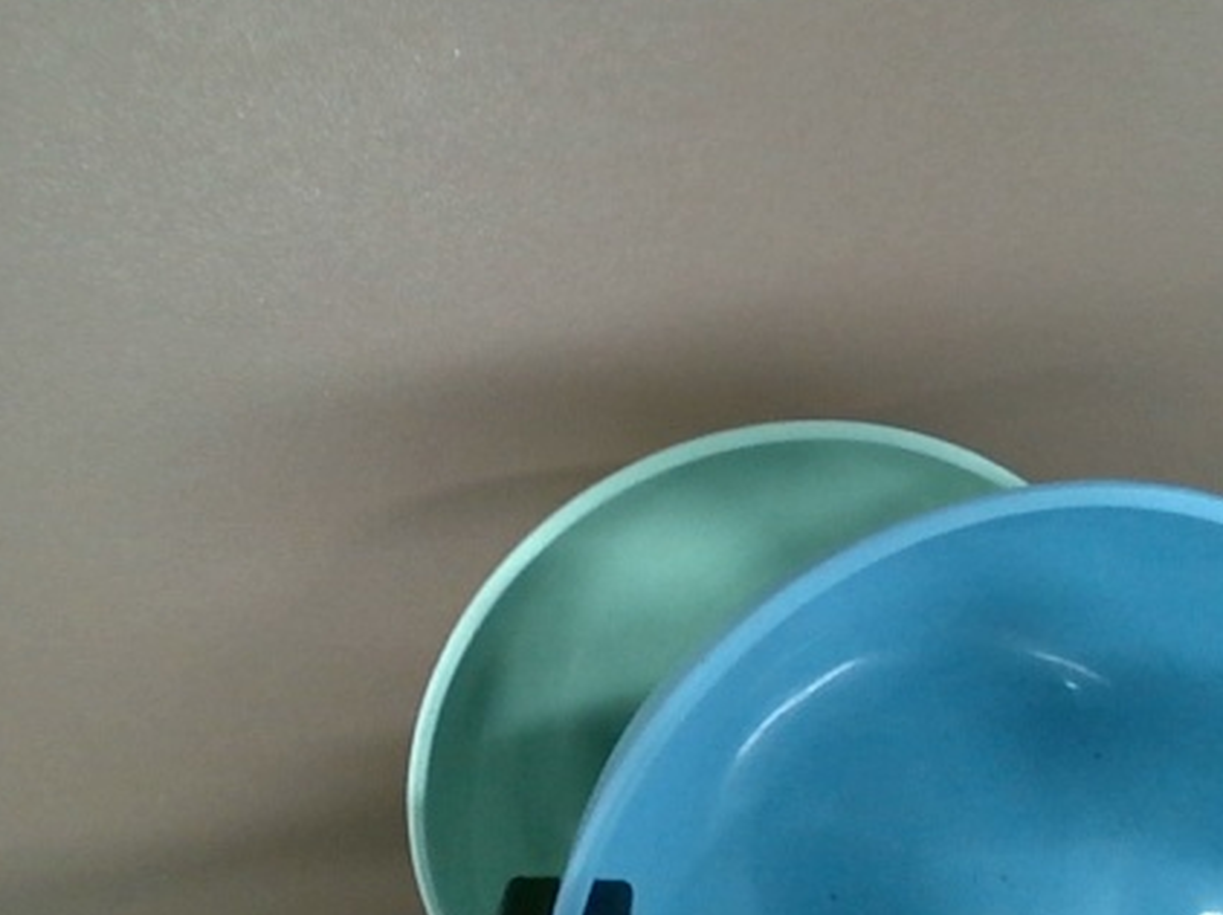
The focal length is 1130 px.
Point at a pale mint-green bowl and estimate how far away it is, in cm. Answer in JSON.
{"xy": [639, 571], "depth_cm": 22.9}
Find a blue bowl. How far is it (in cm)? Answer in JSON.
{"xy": [1082, 800], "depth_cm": 19.5}
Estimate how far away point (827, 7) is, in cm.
21.9
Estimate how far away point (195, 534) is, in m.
0.231
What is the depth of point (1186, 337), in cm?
24.0
